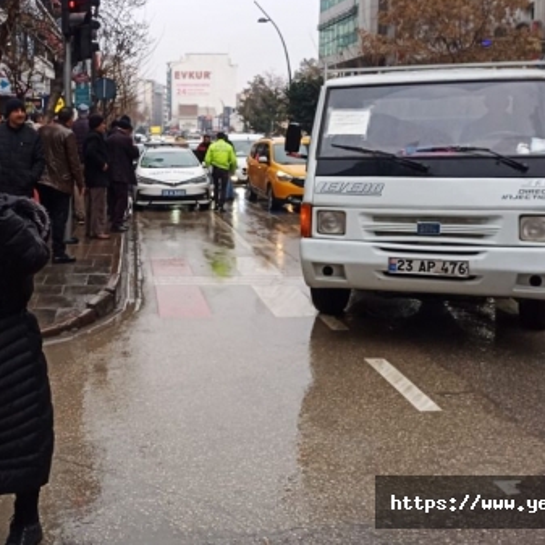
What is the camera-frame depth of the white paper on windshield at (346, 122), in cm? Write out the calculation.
Edge pixels: (327, 121), (369, 122)
True size across the line of sight ≈ 35.5 cm
Size in pixels = √((369 − 327)² + (122 − 121)²) = 42 px
Focal length ≈ 820 px
Depth = focal length × true size / size in pixels = 820 × 35.5 / 42 = 693.1 cm
